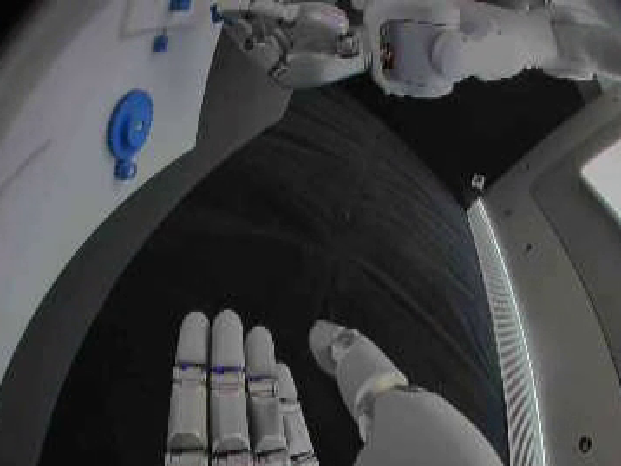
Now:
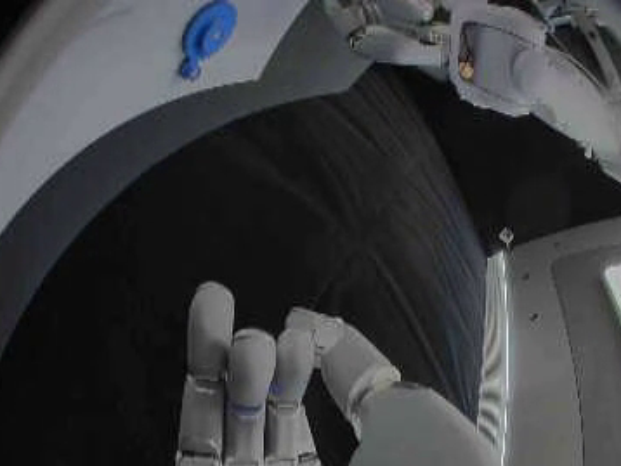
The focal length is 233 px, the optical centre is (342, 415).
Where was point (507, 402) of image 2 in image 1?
[526, 343]
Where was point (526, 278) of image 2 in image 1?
[509, 213]
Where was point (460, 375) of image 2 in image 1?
[474, 338]
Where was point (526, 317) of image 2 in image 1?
[520, 252]
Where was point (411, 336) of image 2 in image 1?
[415, 320]
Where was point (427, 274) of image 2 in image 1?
[413, 253]
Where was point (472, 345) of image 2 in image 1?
[477, 303]
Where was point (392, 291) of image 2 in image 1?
[385, 285]
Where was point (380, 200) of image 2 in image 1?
[348, 203]
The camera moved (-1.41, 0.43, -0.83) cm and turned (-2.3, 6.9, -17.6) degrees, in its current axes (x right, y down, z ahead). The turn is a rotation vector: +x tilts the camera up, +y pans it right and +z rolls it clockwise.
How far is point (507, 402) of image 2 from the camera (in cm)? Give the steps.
In image 1: (526, 343)
Lens distortion: too large to triangulate
Depth: about 172.9 cm
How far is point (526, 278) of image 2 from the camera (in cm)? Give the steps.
In image 1: (509, 213)
Lens distortion: too large to triangulate
Depth: about 187.9 cm
